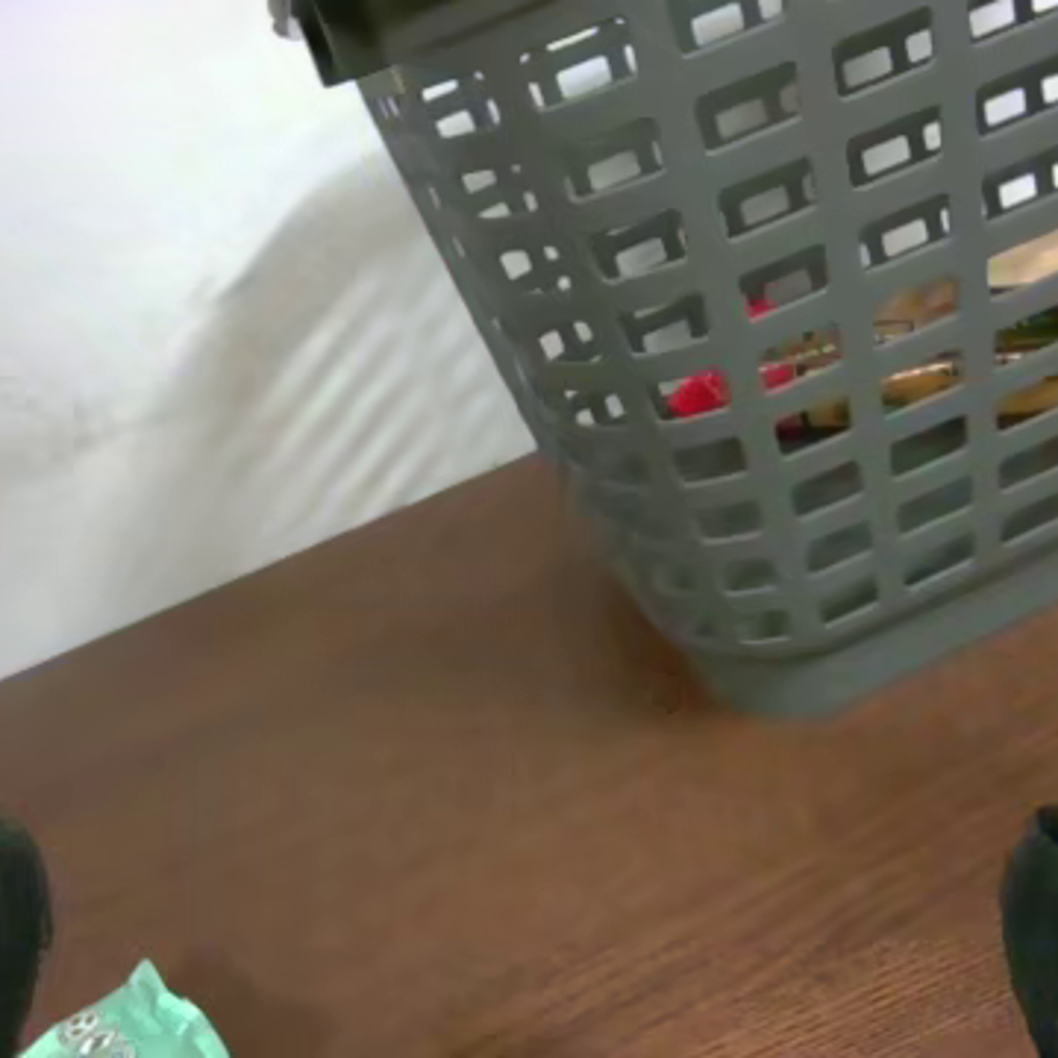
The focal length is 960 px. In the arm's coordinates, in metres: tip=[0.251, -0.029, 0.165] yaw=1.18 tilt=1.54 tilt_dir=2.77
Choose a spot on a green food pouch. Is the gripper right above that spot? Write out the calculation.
Green food pouch: at (142, 1018)
Going straight down, the gripper lands: below the picture
Error right in the picture: about -0.195 m
Error up in the picture: about 0.129 m
Picture right, in the arm's axes = (cos(yaw), sin(yaw)) = (cos(1.18), sin(1.18)) = (0.381, 0.925)
Picture up, in the arm's axes = (-sin(yaw), cos(yaw)) = (-0.925, 0.381)
Move = error right * picture right + error up * picture up = -0.195 * (0.381, 0.925) + 0.129 * (-0.925, 0.381) = (-0.194, -0.131) m
Target = tip + move = (0.251, -0.029) + (-0.194, -0.131) = (0.057, -0.160) m
Distance to move = sqrt((-0.194)^2 + (-0.131)^2) = 0.234 m
Lined up (within 0.02 m)? 0.234 >= 0.02, so no
